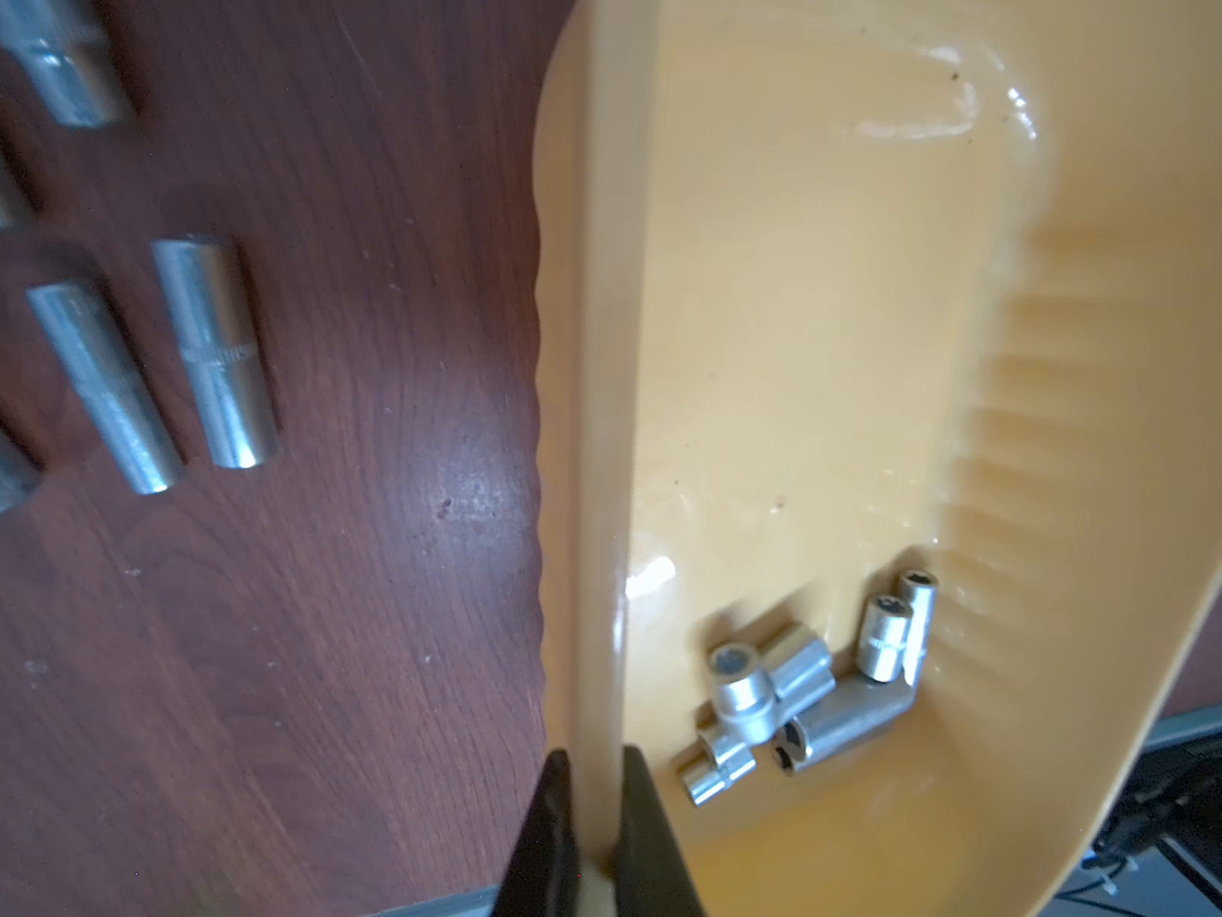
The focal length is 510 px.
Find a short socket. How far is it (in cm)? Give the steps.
Location: (885, 616)
Edge pixels: (875, 680), (891, 595)
Size in the image = sqrt((891 - 875)**2 + (680 - 595)**2) = 86 px
Actual size ~ 3.2 cm
Distance = focal length * actual size / size in the image = 510 * 3.2 / 86 = 19.0 cm
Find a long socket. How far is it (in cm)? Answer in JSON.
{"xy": [70, 310], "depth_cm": 11.0}
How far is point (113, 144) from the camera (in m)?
0.107
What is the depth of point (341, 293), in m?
0.127
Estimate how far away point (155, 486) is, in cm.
13.0
